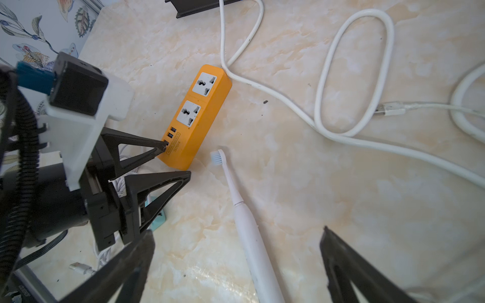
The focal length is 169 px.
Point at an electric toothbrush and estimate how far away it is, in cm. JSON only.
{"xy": [243, 220], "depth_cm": 19.4}
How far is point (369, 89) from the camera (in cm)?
20.1
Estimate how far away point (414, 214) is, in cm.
15.7
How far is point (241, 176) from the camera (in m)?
0.231
